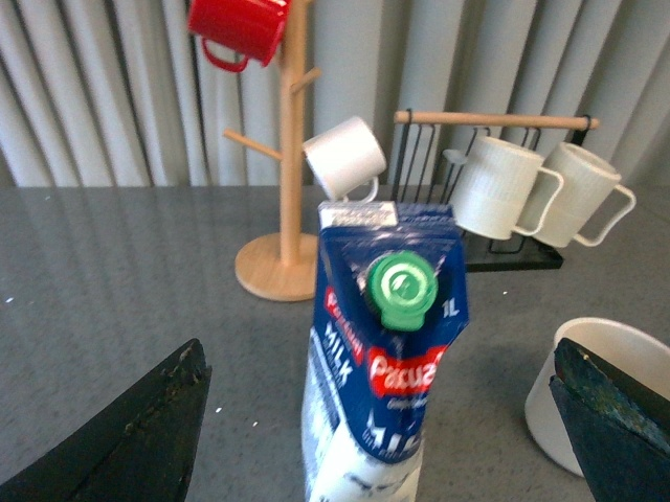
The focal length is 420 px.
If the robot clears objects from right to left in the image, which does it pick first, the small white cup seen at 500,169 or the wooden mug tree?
The small white cup

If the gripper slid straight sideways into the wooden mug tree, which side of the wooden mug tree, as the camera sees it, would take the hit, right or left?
Right

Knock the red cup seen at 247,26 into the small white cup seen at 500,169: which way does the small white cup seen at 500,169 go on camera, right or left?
Right

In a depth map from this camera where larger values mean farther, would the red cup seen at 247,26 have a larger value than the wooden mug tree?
No

